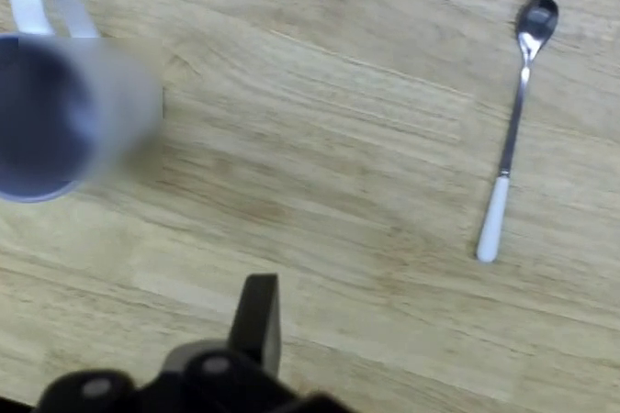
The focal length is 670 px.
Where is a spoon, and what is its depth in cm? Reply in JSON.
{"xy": [536, 22], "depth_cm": 41.5}
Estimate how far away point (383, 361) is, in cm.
49.6
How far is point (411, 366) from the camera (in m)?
0.496
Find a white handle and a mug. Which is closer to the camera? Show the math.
White handle: at (491, 228), depth ≈ 45.9 cm
Mug: at (50, 100), depth ≈ 39.0 cm
Compare the depths: 39.0 < 45.9
Closer: mug
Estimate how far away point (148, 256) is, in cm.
48.4
